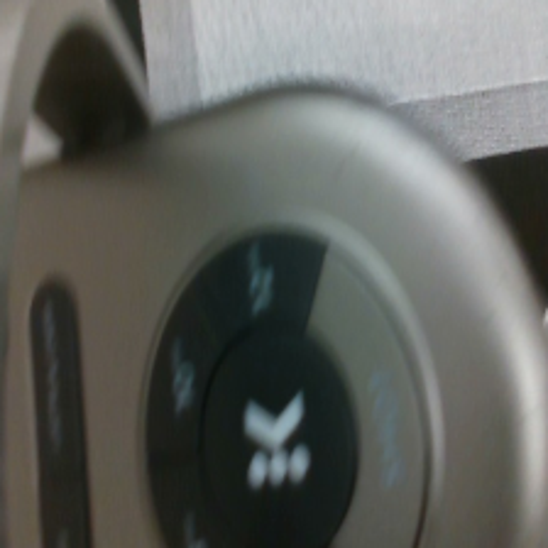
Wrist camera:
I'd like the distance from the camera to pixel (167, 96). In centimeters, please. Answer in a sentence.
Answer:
The estimated depth of pixel (167, 96) from the camera is 48.5 centimeters.
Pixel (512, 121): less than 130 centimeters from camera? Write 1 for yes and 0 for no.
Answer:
1
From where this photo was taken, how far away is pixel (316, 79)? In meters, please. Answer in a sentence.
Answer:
Pixel (316, 79) lies at roughly 0.513 meters from the camera.
